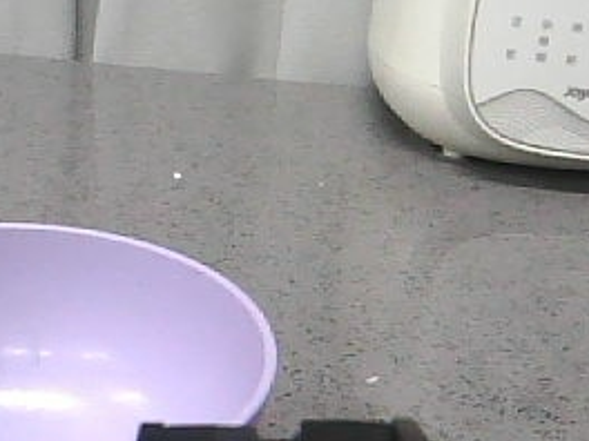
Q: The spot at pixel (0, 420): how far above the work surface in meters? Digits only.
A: 0.015
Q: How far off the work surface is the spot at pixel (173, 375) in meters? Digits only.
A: 0.033
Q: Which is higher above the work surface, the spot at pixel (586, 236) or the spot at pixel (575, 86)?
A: spot at pixel (575, 86)
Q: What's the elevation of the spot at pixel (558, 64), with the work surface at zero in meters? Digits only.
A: 0.070
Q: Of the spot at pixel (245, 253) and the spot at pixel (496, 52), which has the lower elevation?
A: spot at pixel (245, 253)
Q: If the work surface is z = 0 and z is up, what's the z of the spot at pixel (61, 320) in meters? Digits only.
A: 0.036
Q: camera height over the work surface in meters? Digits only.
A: 0.194
